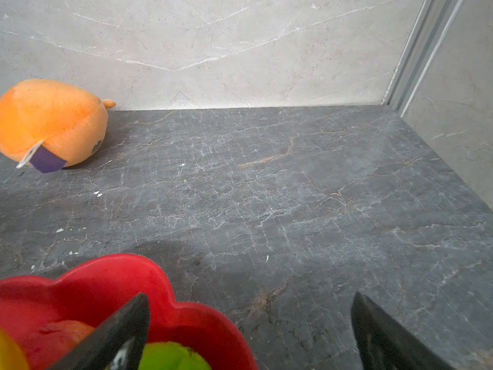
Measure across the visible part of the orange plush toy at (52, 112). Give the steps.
True size ≈ 10.6 cm
Edge pixels: (34, 167), (63, 82)
Size in the image = √((63 - 34)² + (167 - 82)²) = 90 px
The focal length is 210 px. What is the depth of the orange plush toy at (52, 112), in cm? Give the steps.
Distance = focal length × true size / size in the image = 210 × 10.6 / 90 = 24.7 cm
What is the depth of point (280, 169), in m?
0.287
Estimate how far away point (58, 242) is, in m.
0.217
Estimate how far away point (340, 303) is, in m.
0.173
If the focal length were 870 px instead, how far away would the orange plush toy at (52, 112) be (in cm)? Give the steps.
Distance = focal length × true size / size in the image = 870 × 10.6 / 90 = 102.5 cm
